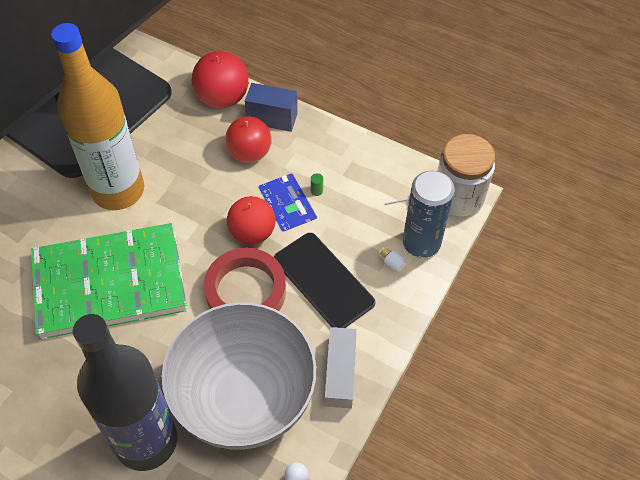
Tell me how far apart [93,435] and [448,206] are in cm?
51.3

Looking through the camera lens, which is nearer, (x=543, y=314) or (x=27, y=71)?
(x=27, y=71)

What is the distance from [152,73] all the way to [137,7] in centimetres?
10.7

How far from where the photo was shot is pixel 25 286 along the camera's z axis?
1130mm

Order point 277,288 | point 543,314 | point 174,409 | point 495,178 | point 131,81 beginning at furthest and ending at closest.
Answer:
point 495,178 > point 543,314 > point 131,81 > point 277,288 > point 174,409

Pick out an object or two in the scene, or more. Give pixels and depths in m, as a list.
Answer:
- plug (392, 259): 1.131 m

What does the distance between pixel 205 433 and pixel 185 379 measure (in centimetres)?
7.3

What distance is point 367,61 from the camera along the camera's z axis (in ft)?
7.657

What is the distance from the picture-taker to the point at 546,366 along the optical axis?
1863 millimetres

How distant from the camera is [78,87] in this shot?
3.309ft

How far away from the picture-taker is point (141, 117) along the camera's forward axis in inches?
50.01

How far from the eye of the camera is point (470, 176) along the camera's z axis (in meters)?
1.111

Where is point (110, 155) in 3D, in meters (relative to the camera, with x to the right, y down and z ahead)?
(-0.268, -0.108, 1.096)

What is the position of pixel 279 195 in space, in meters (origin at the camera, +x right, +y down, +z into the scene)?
(-0.057, -0.063, 1.209)

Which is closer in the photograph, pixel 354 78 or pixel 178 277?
pixel 178 277

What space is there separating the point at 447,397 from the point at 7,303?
1.013 meters

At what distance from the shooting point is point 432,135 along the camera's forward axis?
7.216 feet

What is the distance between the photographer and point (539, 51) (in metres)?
2.358
